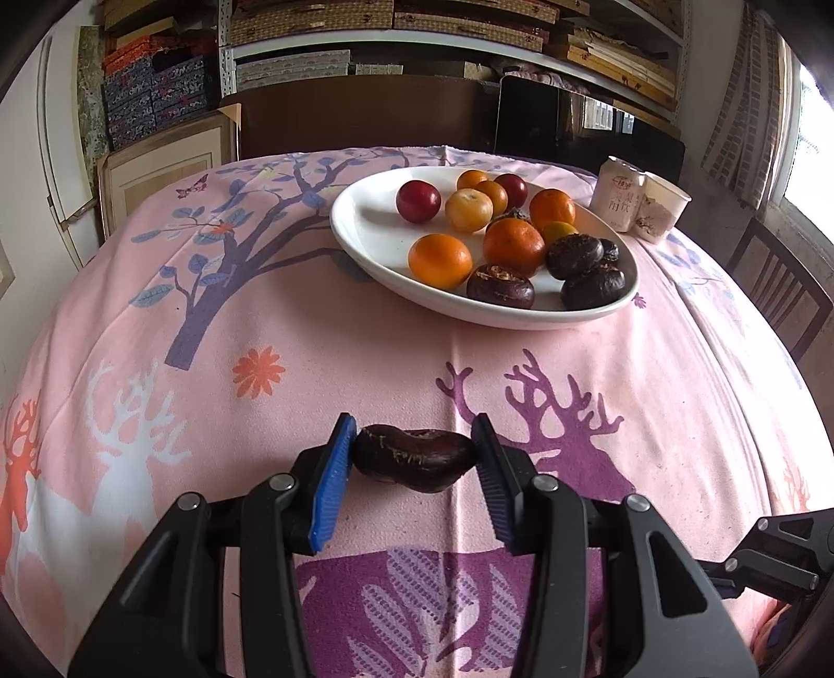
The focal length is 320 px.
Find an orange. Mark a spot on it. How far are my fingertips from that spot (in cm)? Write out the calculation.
Where the fingertips would meet: at (411, 427), depth ~ 13.1 cm
Orange: at (438, 257), depth ~ 18.7 cm
Ahead = object depth - fingertip depth = 18.7 - 13.1 = 5.6 cm
Right of the fingertips ~ 1.6 cm
Down from the fingertips ~ -8.6 cm
Total distance = sqrt(ahead**2 + right**2 + down**2) = sqrt(5.6**2 + 1.6**2 + (-8.6)**2) = 10.4 cm
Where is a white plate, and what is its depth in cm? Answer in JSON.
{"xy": [378, 239], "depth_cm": 24.5}
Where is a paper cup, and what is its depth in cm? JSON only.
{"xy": [664, 201], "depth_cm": 27.9}
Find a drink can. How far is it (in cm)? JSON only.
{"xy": [618, 194], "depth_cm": 30.2}
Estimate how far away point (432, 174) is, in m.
0.315
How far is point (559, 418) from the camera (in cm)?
15.5
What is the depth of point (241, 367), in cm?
16.3
